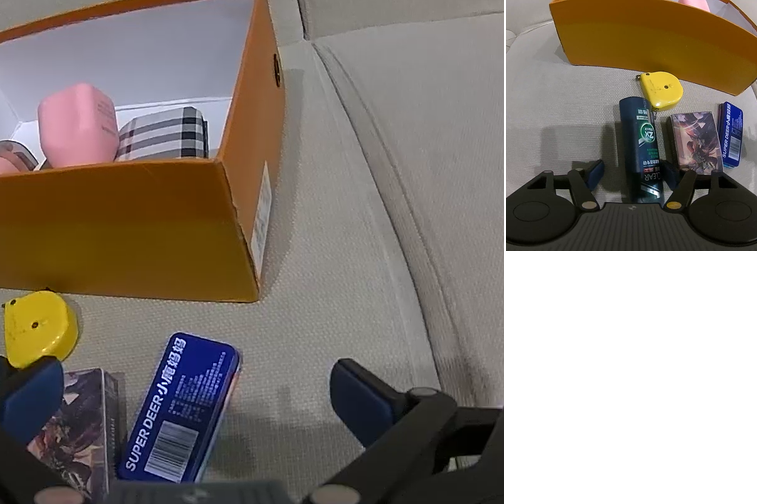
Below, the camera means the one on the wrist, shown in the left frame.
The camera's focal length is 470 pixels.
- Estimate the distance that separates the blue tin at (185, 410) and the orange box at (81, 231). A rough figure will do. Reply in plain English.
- approx 112 mm
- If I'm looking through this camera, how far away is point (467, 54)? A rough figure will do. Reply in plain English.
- Close to 433 mm.
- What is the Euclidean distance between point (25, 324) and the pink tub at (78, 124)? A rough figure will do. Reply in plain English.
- approx 133 mm
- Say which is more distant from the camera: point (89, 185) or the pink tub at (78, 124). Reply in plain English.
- The pink tub at (78, 124) is farther.
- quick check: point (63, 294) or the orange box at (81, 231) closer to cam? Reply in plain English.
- The orange box at (81, 231) is closer.
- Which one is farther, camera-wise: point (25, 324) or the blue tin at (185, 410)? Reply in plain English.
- Point (25, 324) is further.
